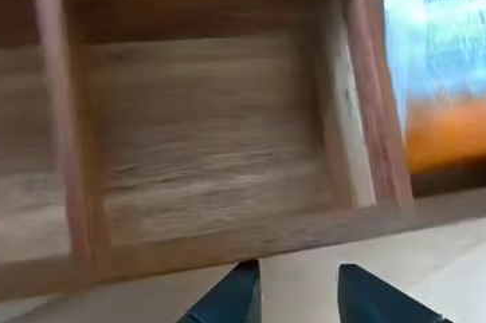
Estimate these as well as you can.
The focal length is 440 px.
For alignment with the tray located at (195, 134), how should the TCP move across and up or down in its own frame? 3.2 cm to the left, then 2.9 cm up
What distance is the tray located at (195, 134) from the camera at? 13.7 cm
